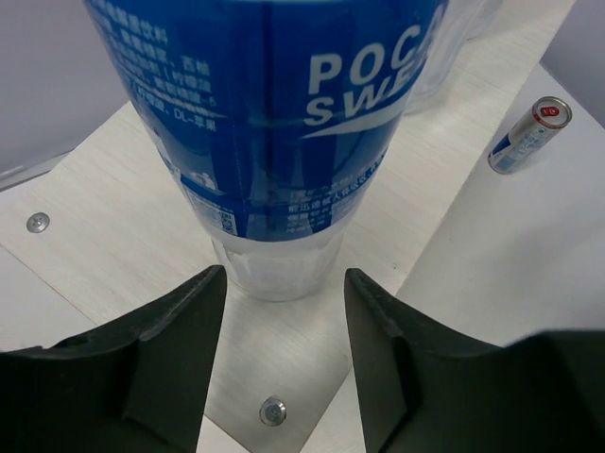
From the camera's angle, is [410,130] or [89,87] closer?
[410,130]

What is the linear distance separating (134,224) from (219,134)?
160 mm

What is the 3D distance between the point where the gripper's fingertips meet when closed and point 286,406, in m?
0.068

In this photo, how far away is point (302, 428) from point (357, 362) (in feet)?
0.224

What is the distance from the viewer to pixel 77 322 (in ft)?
1.708

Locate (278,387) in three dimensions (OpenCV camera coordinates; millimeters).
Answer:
(-9, 73, 174)

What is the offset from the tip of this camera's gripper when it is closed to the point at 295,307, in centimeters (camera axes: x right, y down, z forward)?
(0.4, 2.1, 4.0)

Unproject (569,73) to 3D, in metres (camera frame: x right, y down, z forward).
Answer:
(0.527, -0.310, 0.709)

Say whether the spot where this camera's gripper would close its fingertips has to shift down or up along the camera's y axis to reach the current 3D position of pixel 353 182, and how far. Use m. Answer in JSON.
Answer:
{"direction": "up", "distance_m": 0.029}

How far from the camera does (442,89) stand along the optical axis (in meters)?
0.244

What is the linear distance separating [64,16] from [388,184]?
1.421 feet

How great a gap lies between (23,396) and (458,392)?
57 mm

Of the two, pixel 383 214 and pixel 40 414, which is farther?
pixel 383 214

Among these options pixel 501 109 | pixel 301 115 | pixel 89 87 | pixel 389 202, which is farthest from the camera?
pixel 89 87

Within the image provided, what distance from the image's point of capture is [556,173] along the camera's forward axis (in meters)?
0.631

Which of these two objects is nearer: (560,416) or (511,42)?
(560,416)

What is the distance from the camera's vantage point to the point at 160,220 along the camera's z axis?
8.08 inches

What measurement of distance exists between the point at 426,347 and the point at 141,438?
61 millimetres

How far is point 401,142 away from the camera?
0.748ft

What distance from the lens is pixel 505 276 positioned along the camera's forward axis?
561 mm

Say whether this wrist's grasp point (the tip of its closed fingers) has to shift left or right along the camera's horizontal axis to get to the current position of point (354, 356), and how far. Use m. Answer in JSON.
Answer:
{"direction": "right", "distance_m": 0.025}

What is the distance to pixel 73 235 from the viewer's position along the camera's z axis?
0.658ft

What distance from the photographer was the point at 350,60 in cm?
5.3

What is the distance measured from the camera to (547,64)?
734 mm

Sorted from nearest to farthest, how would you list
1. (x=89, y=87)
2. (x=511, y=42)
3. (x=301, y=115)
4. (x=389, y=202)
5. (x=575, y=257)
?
(x=301, y=115), (x=389, y=202), (x=511, y=42), (x=89, y=87), (x=575, y=257)

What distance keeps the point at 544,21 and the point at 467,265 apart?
36.8 cm

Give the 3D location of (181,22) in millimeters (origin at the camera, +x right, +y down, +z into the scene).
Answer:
(-15, -27, 48)
